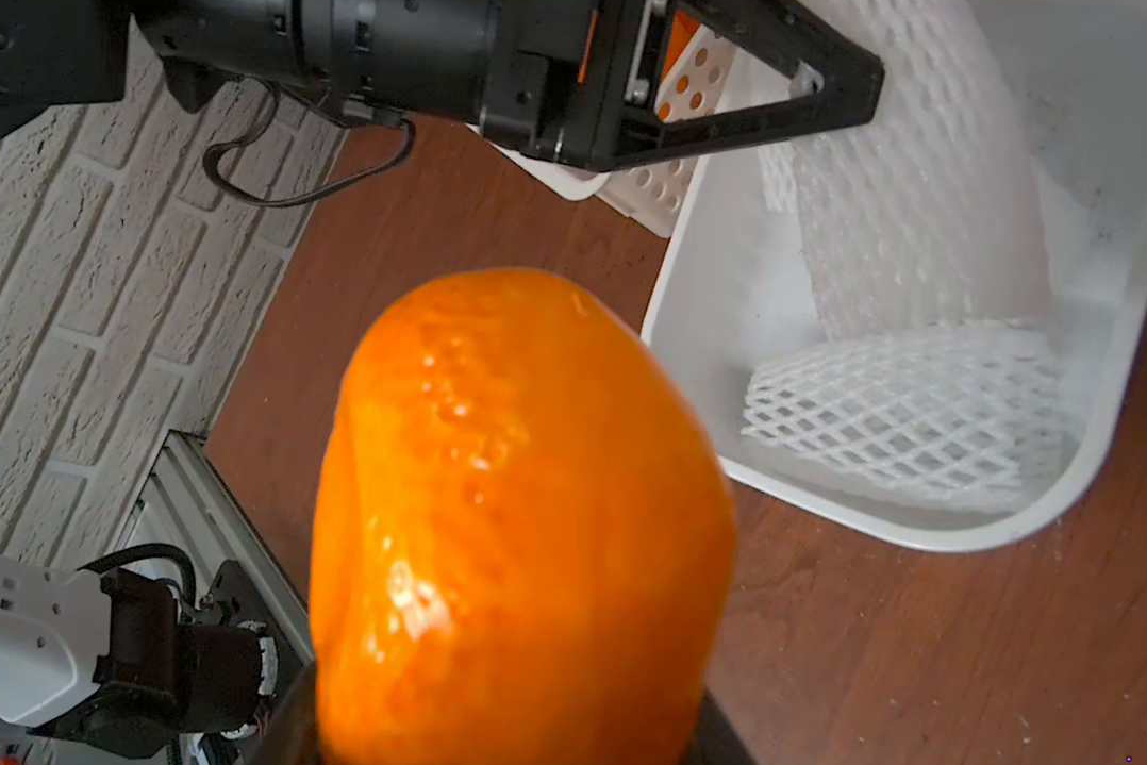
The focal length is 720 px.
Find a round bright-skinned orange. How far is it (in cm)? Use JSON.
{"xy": [526, 509], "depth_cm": 7.1}
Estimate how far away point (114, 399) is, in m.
0.715
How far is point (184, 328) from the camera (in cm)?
73.3
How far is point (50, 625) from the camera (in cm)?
38.4
